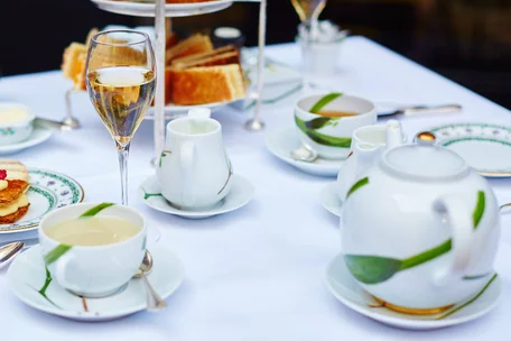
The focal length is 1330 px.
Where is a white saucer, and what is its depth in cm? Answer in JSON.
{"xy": [96, 307], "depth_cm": 114.6}
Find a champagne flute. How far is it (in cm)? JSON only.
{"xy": [120, 86], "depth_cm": 127.6}
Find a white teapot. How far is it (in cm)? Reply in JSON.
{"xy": [419, 230], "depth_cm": 108.0}
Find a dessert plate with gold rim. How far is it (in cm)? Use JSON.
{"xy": [150, 7], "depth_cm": 151.7}
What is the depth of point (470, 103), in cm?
172.6
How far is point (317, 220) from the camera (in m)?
1.351
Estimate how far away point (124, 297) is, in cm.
116.3
